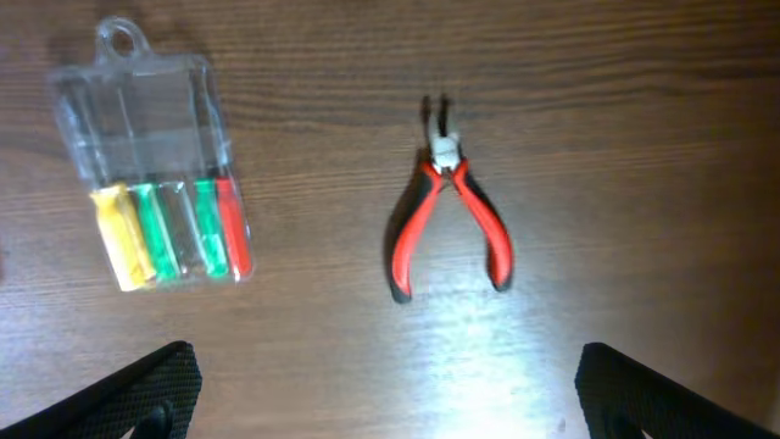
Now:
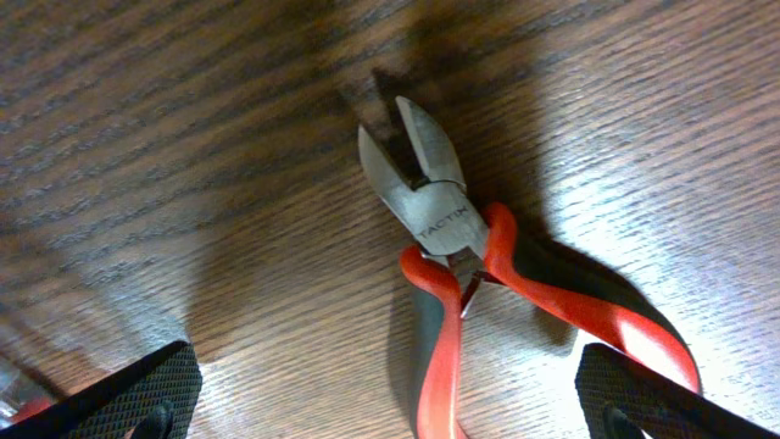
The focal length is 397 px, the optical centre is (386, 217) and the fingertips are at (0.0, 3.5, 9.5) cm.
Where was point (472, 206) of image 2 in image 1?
[457, 151]
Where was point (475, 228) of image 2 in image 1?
[456, 159]
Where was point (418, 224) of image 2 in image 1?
[436, 150]
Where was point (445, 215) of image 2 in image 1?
[447, 150]
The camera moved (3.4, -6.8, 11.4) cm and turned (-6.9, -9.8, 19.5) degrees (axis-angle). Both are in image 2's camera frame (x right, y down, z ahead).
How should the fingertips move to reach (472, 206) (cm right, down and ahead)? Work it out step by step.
In image 1: (457, 151)
Lens distortion: small
Without the rotation = (457, 151) rotated by (6.9, 9.8, -19.5) degrees = (495, 64)
Parallax in y = 64 - 206 = -142 px
Pixels from centre = 64 - 217 = -153 px
Depth = (focal length · move down - pixels from centre · move ahead) / parallax = (397 · (-6.8) - (-153) · 11.4) / (-142) = (-2699.6 - (-1744.2)) / (-142) = -955.4 / (-142) = 6.7 cm
Right of the camera = (x - centre x) · depth / focal length = (472 - 386) · 6.7 / 397 = 1.5 cm
Down from the camera = (y - centre y) · depth / focal length = (206 - 217) · 6.7 / 397 = -0.2 cm
From the fingertips = (right, down, depth) - fingertips = (1.5, -0.2, 6.7) - (0.0, 3.5, 9.5) = (1.5, -3.7, -2.8) cm
Between the fingers? no
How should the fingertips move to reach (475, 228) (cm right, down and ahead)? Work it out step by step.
In image 1: (456, 159)
Lens distortion: small
Without the rotation = (456, 159) rotated by (6.9, 9.8, -19.5) degrees = (497, 73)
Parallax in y = 73 - 228 = -155 px
Pixels from centre = 73 - 217 = -144 px
Depth = (focal length · move down - pixels from centre · move ahead) / parallax = (397 · (-6.8) - (-144) · 11.4) / (-155) = (-2699.6 - (-1641.6)) / (-155) = -1058 / (-155) = 6.8 cm
Right of the camera = (x - centre x) · depth / focal length = (475 - 386) · 6.8 / 397 = 1.5 cm
Down from the camera = (y - centre y) · depth / focal length = (228 - 217) · 6.8 / 397 = 0.2 cm
From the fingertips = (right, down, depth) - fingertips = (1.5, 0.2, 6.8) - (0.0, 3.5, 9.5) = (1.5, -3.3, -2.7) cm
Between the fingers? no
